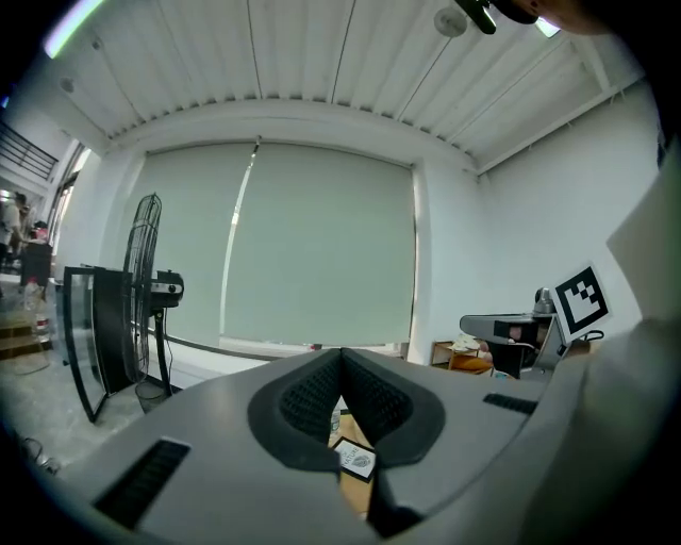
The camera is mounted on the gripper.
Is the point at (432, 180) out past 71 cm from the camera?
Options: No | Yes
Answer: Yes
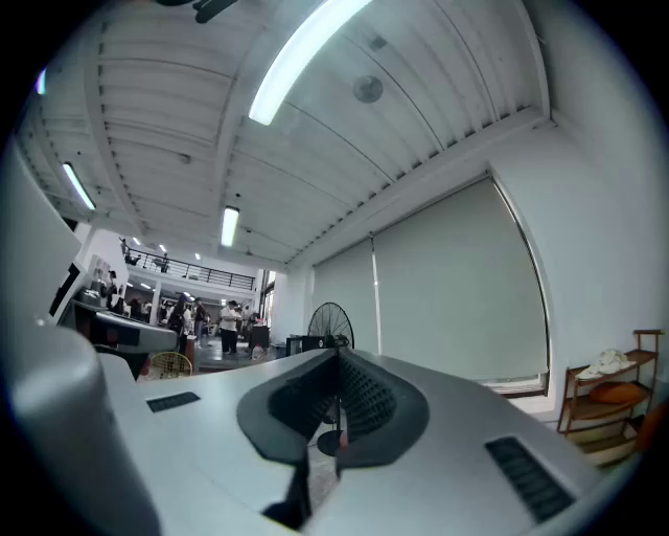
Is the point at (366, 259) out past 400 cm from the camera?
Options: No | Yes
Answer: No
